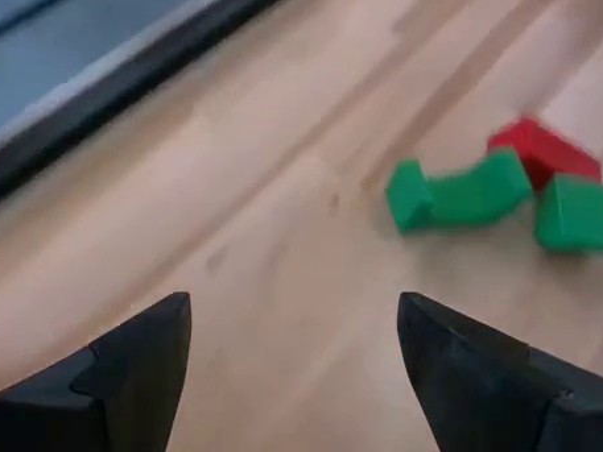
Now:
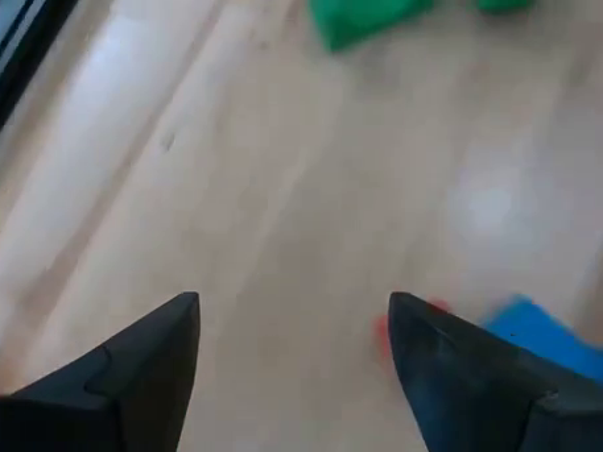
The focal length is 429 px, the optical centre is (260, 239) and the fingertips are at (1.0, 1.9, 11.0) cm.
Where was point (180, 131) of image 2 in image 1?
[229, 256]
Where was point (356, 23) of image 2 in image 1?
[434, 213]
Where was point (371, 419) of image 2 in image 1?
out of view
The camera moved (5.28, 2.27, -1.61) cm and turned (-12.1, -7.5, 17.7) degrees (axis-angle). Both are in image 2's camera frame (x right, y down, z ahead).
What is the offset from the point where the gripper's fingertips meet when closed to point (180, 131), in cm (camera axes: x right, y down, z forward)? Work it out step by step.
Same point in image 1: (229, 256)
Lens distortion: small
Corrected for the turn = (229, 256) rotated by (12.1, 7.5, -17.7) degrees = (277, 166)
Shift in x = 277 - 180 = 97 px
Pixels from centre = 277 - 260 = 17 px
Depth = (focal length * move right - pixels from centre * move ahead) / shift = (429 * 5.28 - 17 * (-1.61)) / 97 = (2265.12 - (-27.37)) / 97 = 2292.49 / 97 = 23.6 cm
Right of the camera = (x - centre x) * depth / focal length = (180 - 260) * 23.6 / 429 = -4.4 cm
Down from the camera = (y - centre y) * depth / focal length = (131 - 239) * 23.6 / 429 = -5.9 cm
From the fingertips = (right, down, depth) - fingertips = (-4.4, -5.9, 23.6) - (1.0, 1.9, 11.0) = (-5.4, -7.8, 12.6) cm
Between the fingers? no
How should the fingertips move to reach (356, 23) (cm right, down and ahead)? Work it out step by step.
Same point in image 1: (434, 213)
Lens distortion: small
Corrected for the turn = (434, 213) rotated by (12.1, 7.5, -17.7) degrees = (481, 48)
Shift in x = 481 - 356 = 125 px
Pixels from centre = 481 - 260 = 221 px
Depth = (focal length * move right - pixels from centre * move ahead) / shift = (429 * 5.28 - 221 * (-1.61)) / 125 = (2265.12 - (-355.81)) / 125 = 2620.93 / 125 = 21.0 cm
Right of the camera ≈ 4.8 cm
Down from the camera ≈ -10.7 cm
From the fingertips = (right, down, depth) - fingertips = (4.8, -10.7, 21.0) - (1.0, 1.9, 11.0) = (3.8, -12.6, 10.0) cm
Between the fingers? no
